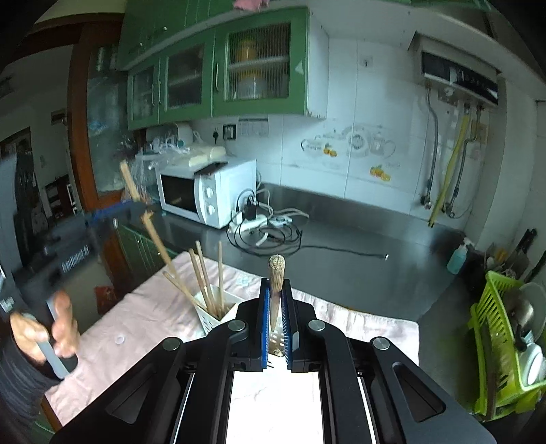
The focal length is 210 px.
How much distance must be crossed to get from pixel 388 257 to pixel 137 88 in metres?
1.57

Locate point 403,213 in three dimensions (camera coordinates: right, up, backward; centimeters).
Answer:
(61.2, 8.9, -83.8)

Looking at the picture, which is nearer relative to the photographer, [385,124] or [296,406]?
[296,406]

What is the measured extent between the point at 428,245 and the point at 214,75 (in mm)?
1190

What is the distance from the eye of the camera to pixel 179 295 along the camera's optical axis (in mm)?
536

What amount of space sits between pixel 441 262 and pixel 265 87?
1.06 meters

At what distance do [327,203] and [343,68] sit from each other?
653 mm

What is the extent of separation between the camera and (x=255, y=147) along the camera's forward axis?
40.42 inches

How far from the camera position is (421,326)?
17.88 inches

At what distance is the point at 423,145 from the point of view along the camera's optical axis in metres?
0.66

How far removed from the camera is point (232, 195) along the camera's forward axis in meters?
0.88

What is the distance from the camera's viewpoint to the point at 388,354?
5.7cm

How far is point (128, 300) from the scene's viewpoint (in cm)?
48.8

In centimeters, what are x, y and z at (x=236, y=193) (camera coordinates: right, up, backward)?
(-15.6, 16.9, -90.1)

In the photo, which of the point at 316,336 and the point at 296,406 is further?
the point at 296,406

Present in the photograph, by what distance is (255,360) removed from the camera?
66mm

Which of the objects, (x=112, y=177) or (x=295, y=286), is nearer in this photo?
(x=295, y=286)
